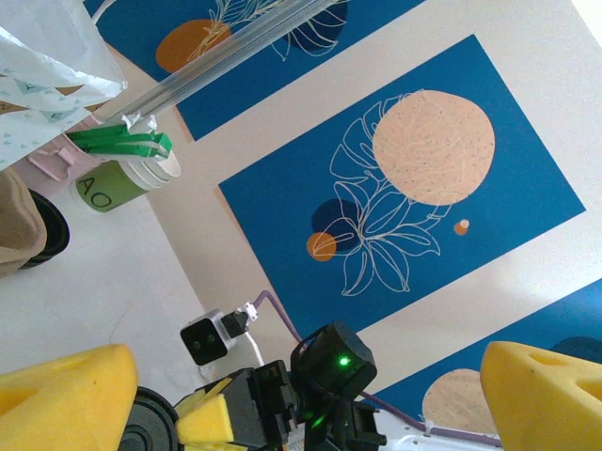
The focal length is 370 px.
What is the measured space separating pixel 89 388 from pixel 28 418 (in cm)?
1.6

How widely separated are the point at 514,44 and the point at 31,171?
33.60 inches

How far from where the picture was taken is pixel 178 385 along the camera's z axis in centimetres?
53.5

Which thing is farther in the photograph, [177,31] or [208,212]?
[208,212]

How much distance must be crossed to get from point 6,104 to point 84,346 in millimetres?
340

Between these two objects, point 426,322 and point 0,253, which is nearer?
point 0,253

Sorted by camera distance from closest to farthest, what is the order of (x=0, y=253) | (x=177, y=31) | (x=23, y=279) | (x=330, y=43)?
(x=0, y=253)
(x=23, y=279)
(x=177, y=31)
(x=330, y=43)

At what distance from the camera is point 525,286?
717 millimetres

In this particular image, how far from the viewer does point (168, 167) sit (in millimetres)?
546

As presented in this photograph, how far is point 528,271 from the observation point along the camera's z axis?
71.7 cm

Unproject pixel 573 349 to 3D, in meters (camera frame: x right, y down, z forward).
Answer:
(0.521, 0.238, 0.702)

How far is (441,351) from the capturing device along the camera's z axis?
28.90 inches

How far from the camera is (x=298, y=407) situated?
0.370m

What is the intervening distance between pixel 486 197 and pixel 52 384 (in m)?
0.787

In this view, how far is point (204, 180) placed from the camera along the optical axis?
0.814 meters

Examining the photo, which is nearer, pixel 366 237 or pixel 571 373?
pixel 571 373

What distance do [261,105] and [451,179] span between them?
42.7cm

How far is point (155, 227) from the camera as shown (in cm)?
72.4

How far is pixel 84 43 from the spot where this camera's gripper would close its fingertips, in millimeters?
207

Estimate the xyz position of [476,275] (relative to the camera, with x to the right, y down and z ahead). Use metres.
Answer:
(0.347, 0.101, 0.730)

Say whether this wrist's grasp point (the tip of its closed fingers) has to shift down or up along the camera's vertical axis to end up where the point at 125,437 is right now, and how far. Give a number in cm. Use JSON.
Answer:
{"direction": "down", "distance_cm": 10.3}

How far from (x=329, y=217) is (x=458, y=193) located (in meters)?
0.264

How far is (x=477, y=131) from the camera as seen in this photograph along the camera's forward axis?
74.1cm

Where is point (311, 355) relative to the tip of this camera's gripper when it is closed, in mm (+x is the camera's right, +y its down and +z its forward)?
(9, 100, 288)

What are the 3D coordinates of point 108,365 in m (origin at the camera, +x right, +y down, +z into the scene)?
(-0.044, 0.032, 0.083)

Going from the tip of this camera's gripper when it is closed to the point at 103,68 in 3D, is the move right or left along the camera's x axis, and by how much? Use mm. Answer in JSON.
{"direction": "left", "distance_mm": 106}

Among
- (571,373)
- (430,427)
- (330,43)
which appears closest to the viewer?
(571,373)
